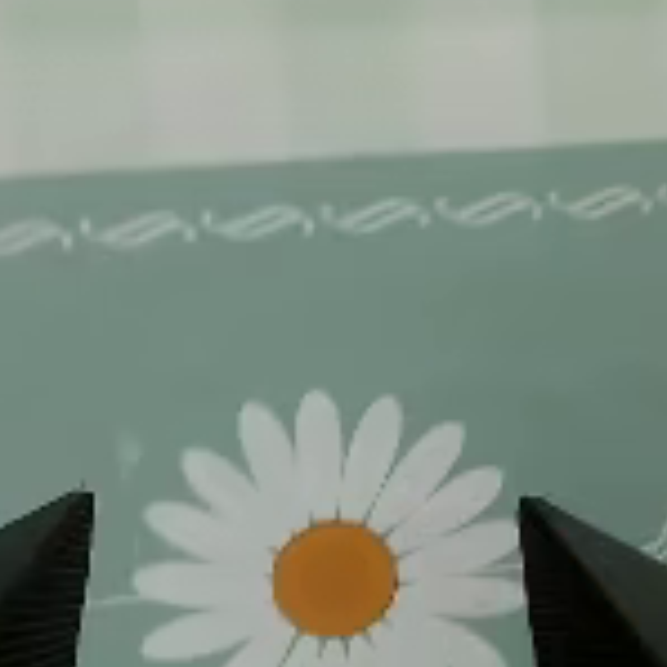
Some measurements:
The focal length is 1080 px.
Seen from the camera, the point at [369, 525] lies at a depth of 32.5 cm.
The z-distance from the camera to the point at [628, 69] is 33.3 cm.
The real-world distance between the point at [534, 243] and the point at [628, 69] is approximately 6.1 cm.
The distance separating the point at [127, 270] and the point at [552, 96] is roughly 13.9 cm.
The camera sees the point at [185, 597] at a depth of 31.9 cm.
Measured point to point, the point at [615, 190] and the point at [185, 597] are 18.0 cm apart.
